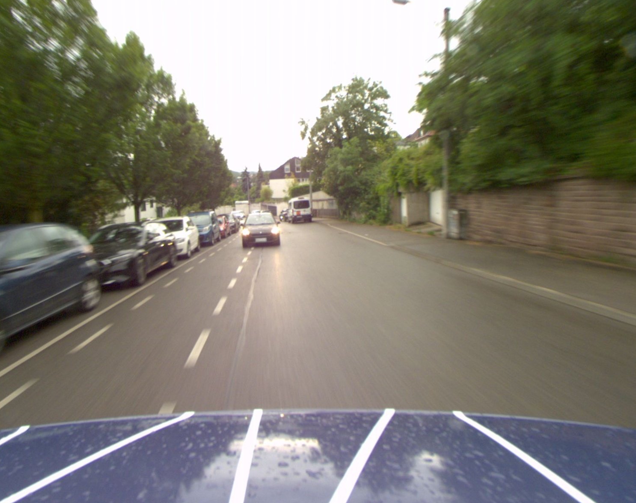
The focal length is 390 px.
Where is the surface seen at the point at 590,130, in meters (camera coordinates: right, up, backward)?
(6.80, 3.13, -10.90)

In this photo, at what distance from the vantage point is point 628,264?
28.2 ft

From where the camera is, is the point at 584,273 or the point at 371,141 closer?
the point at 584,273

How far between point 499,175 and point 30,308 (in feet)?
37.9

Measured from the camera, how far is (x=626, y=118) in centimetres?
880

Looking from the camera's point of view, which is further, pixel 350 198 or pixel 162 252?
pixel 350 198

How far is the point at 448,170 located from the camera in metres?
15.3

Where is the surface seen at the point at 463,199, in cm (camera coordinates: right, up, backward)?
(513, 194, -1505)

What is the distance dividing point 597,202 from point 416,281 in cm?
418

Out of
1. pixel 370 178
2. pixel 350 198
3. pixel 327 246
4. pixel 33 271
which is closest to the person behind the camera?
pixel 33 271

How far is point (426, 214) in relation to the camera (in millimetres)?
22843

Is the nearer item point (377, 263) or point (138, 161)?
point (377, 263)

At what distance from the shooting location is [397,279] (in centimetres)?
898

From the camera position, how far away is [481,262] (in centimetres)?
1020

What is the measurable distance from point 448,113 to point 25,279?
1238cm

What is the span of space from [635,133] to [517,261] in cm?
333

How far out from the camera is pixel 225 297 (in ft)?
25.0

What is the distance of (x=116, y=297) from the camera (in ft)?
26.4

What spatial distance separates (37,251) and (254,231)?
11674 millimetres

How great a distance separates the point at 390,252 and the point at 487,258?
327 centimetres

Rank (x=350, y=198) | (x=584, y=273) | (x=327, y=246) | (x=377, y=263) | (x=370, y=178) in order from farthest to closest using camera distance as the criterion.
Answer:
1. (x=350, y=198)
2. (x=370, y=178)
3. (x=327, y=246)
4. (x=377, y=263)
5. (x=584, y=273)

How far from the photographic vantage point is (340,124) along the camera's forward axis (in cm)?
3651

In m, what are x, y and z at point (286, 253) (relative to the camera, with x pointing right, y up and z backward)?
(-1.23, -0.05, -14.07)
